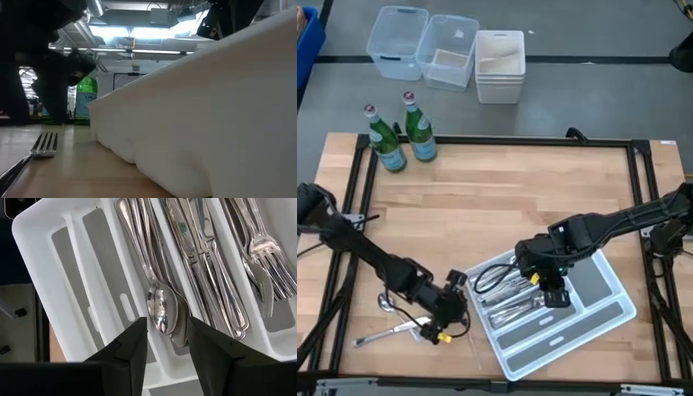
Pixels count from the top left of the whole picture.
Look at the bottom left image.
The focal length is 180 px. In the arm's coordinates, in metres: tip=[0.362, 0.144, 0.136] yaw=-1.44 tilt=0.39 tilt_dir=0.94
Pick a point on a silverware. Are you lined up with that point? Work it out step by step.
Silverware: pixel (206, 270)
Spot straight below the gripper: (185, 305)
Gap right in the picture ≈ 0.022 m
Gap up in the picture ≈ 0.042 m
Picture right, in the arm's axes = (cos(yaw), sin(yaw)) = (cos(-1.44), sin(-1.44)) = (0.130, -0.991)
Picture up, in the arm's axes = (-sin(yaw), cos(yaw)) = (0.991, 0.130)
Move = gap right × picture right + gap up × picture up = 0.022 × (0.130, -0.991) + 0.042 × (0.991, 0.130) = (0.044, -0.016) m
Target = tip + move = (0.362, 0.144) + (0.044, -0.016) = (0.406, 0.128) m
Length of the move = √(0.044² + (-0.016)²) = 0.047 m
Lined up (within 0.02 m)? 0.047 ≥ 0.02, so no
